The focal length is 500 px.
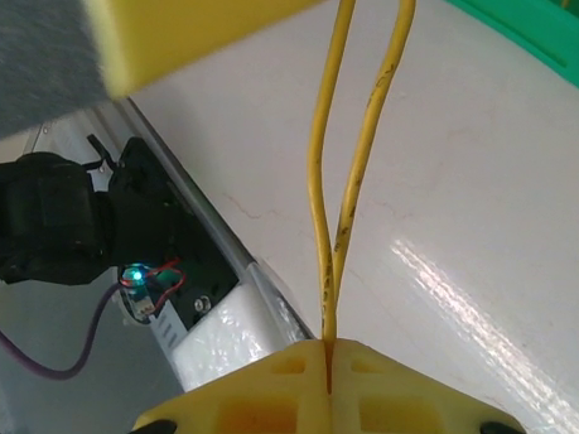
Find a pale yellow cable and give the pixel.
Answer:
(363, 143)

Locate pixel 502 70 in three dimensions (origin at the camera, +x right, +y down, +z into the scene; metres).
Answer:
(0.114, -0.078, 0.253)

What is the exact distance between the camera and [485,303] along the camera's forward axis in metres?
0.26

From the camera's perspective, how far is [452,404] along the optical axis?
68 mm

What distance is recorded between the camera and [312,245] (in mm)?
342

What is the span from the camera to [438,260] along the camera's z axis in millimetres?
279

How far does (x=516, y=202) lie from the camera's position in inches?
9.79

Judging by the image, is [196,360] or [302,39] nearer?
[302,39]

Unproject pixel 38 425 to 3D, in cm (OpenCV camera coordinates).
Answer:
(-30.2, 25.1, 62.8)

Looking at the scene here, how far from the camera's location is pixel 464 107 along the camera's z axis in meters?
0.27

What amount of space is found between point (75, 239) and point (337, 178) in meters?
0.18

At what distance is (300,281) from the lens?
1.144 ft

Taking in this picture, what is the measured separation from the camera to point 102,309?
0.52 m

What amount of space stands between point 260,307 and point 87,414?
12.16 inches

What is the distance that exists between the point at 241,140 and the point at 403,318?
7.39 inches

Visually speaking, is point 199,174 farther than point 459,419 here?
Yes

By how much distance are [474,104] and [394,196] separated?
0.07m
